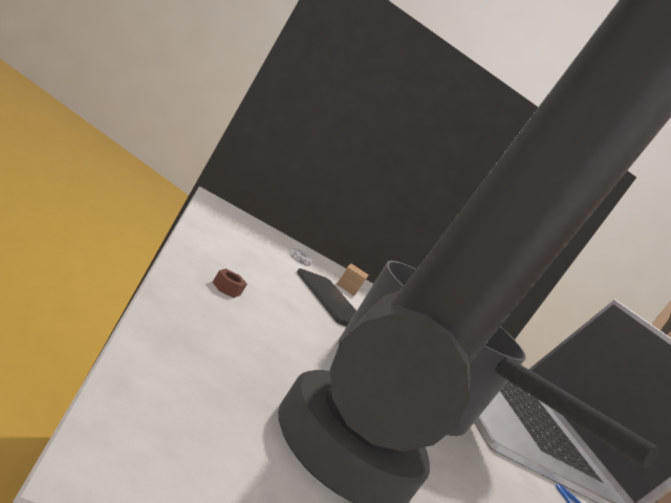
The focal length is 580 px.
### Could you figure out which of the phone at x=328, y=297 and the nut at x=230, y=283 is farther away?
the phone

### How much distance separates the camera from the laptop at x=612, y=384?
91.7 centimeters

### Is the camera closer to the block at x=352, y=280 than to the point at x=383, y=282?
no

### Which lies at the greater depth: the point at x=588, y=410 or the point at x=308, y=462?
the point at x=588, y=410

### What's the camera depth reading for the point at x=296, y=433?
45.4 centimeters

